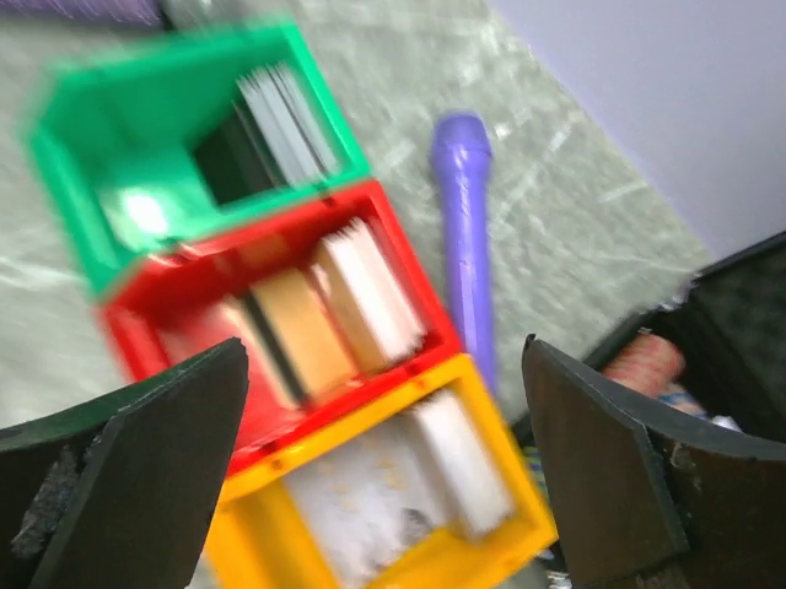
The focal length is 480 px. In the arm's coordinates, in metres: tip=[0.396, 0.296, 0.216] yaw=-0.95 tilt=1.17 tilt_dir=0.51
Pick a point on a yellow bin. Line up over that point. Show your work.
Yellow bin: pixel (260, 540)
Spot straight below the gripper: (321, 393)
Offset right in the picture ≈ -0.033 m
Offset up in the picture ≈ -0.093 m
Picture right, in the arm's axes = (cos(yaw), sin(yaw)) = (cos(-0.95), sin(-0.95)) = (0.582, -0.813)
Picture up, in the arm's axes = (-sin(yaw), cos(yaw)) = (0.813, 0.582)
Move = offset right × picture right + offset up × picture up = -0.033 × (0.582, -0.813) + (-0.093) × (0.813, 0.582) = (-0.095, -0.027) m
New position = tip + move = (0.396, 0.296) + (-0.095, -0.027) = (0.301, 0.269) m
Length of the move = √((-0.095)² + (-0.027)²) = 0.099 m
Lined up before moving (within 0.02 m)? 0.099 ≥ 0.02, so no
